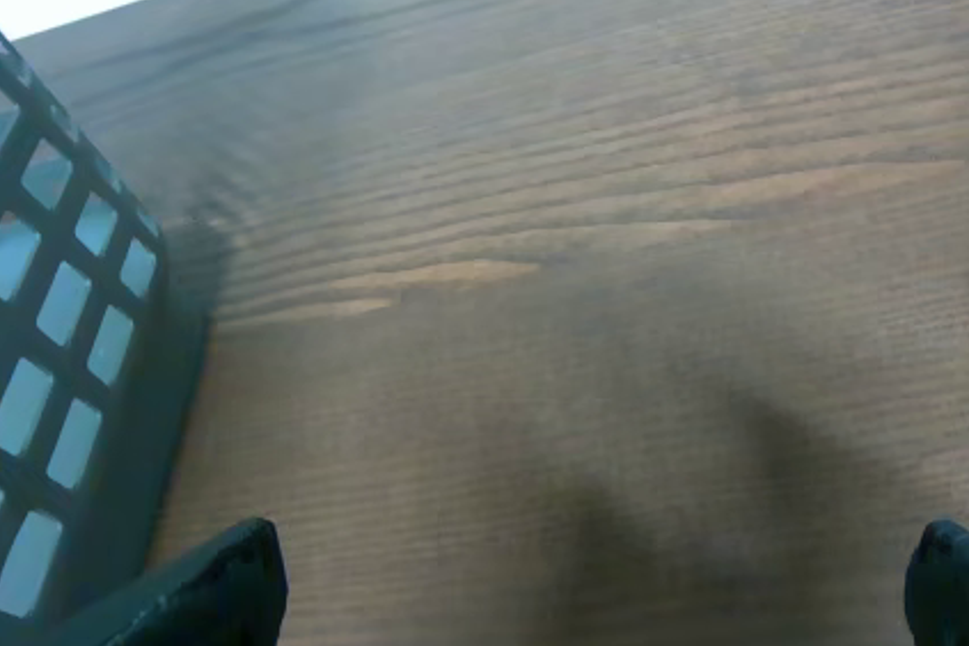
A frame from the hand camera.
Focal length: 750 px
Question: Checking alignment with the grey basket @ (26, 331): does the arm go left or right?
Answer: left

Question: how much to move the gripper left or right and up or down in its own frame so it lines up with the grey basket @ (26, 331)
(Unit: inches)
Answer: 6.2 in to the left, 1.1 in down

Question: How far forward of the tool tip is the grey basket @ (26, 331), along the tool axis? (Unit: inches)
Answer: 4.4 in

